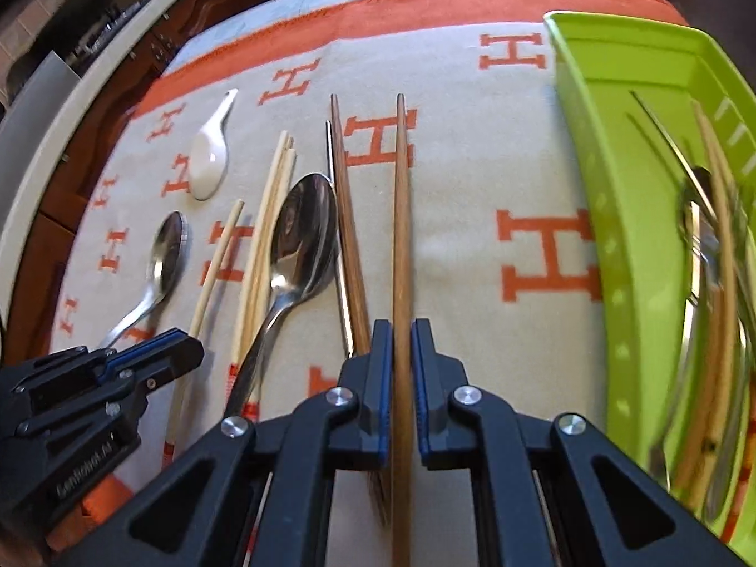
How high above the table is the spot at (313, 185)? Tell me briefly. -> Its height is 2.2 cm.
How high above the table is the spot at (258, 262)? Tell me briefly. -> It's 0.0 cm up.
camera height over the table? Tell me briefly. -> The camera is at 14.3 cm.
